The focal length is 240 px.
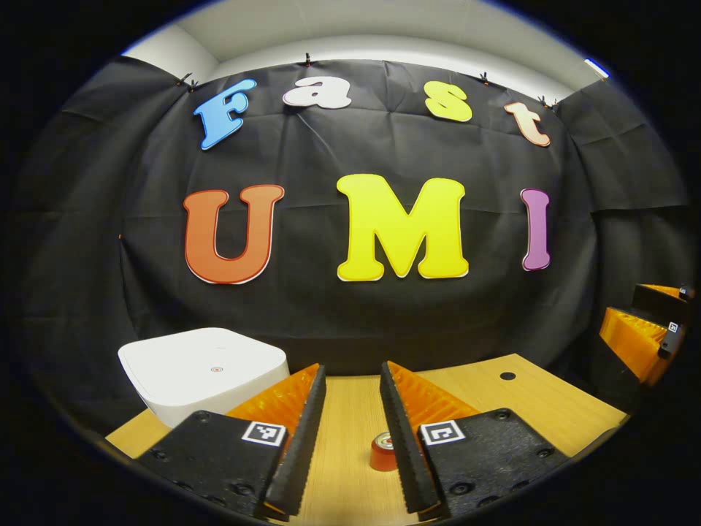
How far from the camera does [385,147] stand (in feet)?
1.850

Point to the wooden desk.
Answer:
(550, 408)

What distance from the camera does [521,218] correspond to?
55.4 cm

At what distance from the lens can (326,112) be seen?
0.566 meters

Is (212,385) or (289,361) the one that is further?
(289,361)

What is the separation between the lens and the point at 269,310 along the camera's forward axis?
0.562 m

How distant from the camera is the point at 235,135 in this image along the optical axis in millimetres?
559

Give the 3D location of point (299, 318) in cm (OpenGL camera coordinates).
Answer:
(-13.1, -16.0, -56.5)

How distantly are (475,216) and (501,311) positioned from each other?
0.323m

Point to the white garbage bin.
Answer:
[207, 372]

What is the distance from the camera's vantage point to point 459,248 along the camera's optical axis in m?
0.557

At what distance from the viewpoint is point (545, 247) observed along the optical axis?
544 millimetres

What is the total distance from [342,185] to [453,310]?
467 mm

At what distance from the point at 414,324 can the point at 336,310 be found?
0.206 metres

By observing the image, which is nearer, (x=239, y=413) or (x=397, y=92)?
(x=239, y=413)

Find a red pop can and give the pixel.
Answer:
(382, 453)

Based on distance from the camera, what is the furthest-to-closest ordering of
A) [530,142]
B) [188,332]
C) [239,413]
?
[530,142] > [188,332] > [239,413]

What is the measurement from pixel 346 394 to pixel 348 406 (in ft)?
0.184

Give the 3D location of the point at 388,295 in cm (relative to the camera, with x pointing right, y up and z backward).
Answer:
(9.2, -9.1, -56.3)

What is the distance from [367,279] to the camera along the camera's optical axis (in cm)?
56.0
